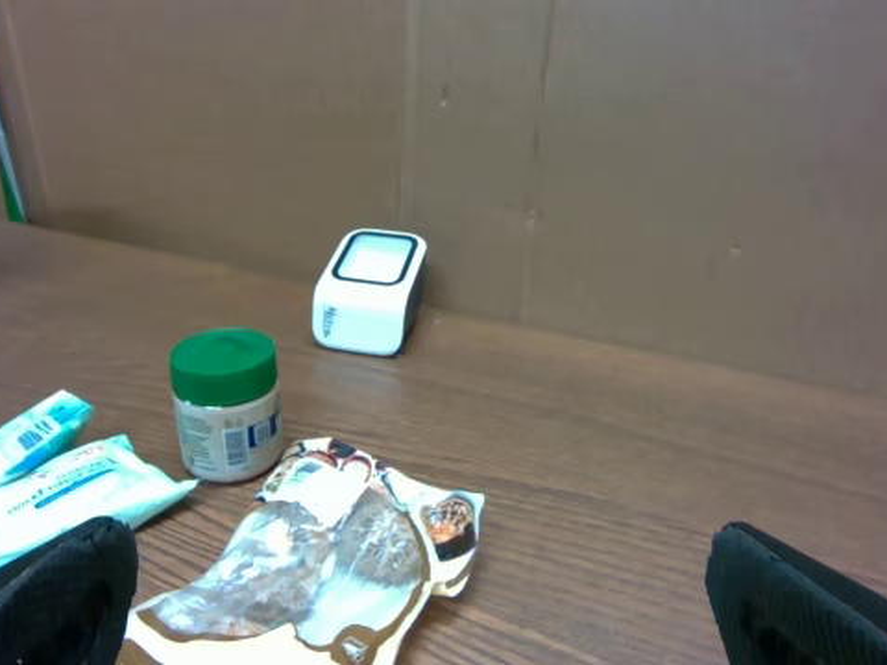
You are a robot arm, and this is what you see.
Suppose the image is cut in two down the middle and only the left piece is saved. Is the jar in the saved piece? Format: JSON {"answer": "yes"}
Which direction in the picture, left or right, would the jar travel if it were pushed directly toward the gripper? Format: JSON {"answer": "right"}
